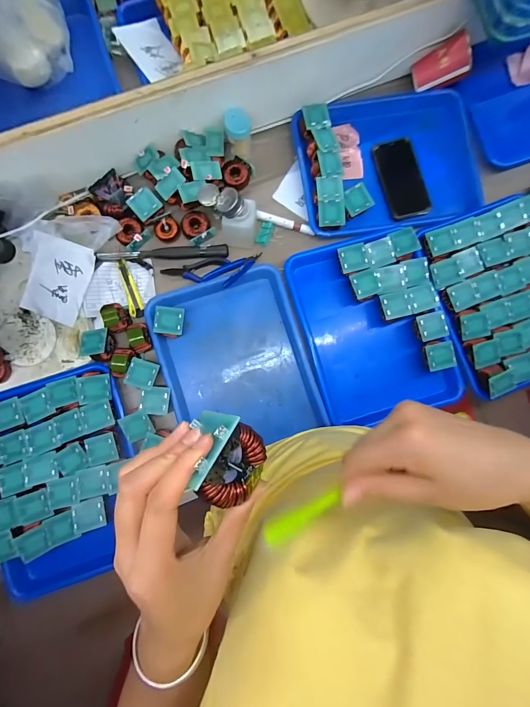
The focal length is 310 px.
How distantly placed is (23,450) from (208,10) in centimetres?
82.3

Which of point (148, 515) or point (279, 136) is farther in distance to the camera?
point (279, 136)

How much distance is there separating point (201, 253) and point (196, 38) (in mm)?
380

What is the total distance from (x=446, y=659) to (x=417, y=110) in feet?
2.713

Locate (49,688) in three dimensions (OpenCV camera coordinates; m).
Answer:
(-0.924, 1.438, 1.335)

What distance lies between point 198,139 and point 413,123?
1.448ft

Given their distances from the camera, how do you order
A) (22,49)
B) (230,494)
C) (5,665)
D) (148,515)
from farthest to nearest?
(5,665), (22,49), (230,494), (148,515)

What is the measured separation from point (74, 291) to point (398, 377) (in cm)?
60.1

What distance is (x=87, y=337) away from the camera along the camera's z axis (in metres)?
0.519

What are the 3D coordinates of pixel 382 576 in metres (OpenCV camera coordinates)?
(0.073, 0.138, 0.192)

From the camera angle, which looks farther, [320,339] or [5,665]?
[5,665]

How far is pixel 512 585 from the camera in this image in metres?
0.173

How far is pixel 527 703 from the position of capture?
0.137m

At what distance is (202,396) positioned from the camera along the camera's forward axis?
0.559m

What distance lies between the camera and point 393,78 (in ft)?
2.044

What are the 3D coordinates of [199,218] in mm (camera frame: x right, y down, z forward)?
(-118, -243, 560)

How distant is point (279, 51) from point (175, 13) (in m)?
0.247

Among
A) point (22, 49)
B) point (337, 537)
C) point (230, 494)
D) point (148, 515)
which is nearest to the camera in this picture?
point (148, 515)

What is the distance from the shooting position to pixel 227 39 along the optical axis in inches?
22.07

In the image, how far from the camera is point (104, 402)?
1.674 feet

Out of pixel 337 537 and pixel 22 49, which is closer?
pixel 337 537

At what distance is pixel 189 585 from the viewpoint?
16.9 cm

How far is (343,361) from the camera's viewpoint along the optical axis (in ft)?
1.875
